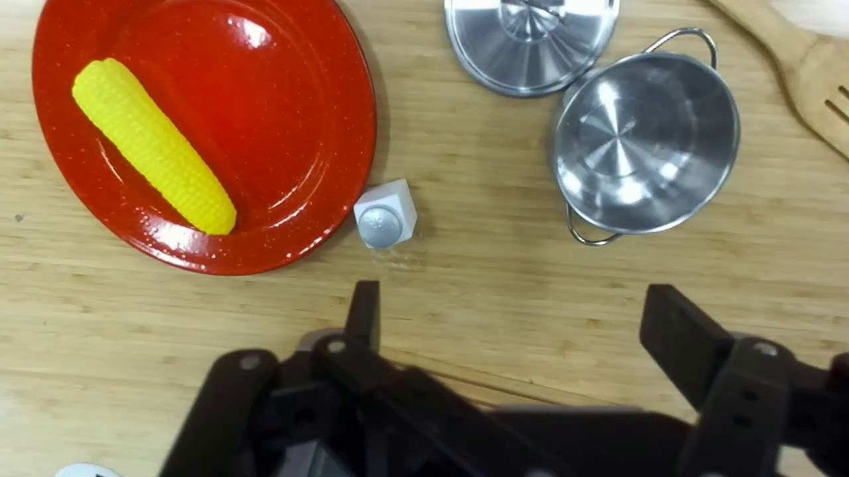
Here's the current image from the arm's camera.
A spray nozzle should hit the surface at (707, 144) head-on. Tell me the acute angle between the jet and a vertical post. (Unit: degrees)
63
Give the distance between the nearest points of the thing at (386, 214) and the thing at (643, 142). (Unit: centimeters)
10.2
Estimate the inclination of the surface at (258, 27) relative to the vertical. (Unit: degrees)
77
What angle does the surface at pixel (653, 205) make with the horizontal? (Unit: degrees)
52
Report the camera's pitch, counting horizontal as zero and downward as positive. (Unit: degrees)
70
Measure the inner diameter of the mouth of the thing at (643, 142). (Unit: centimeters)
11.0
